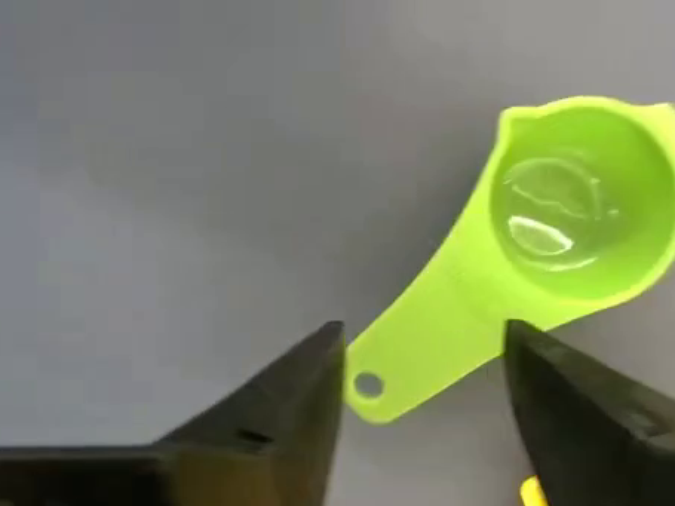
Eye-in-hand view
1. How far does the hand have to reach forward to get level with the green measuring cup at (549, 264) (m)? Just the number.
0.070
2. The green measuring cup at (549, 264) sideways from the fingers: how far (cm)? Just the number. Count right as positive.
4.9
